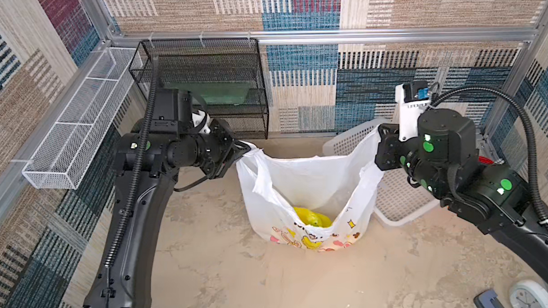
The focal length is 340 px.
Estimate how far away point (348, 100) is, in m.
1.173
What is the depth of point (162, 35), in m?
0.944
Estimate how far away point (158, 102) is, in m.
0.518
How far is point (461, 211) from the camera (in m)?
0.447
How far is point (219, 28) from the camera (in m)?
0.952
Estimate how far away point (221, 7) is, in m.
0.905
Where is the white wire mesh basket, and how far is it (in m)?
(60, 161), 0.713 m
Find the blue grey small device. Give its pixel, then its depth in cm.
(483, 298), 84.0 cm
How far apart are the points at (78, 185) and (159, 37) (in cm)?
47.2
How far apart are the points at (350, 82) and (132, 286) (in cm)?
89.2
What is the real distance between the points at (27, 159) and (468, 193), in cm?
77.3
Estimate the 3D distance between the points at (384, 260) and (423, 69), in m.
0.608
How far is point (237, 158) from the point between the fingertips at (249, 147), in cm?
5.9
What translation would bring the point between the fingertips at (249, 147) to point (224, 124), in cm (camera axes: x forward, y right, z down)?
-8.5, -2.9, -3.8
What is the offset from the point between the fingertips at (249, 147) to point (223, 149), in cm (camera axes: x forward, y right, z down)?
-9.8, -2.7, 1.0
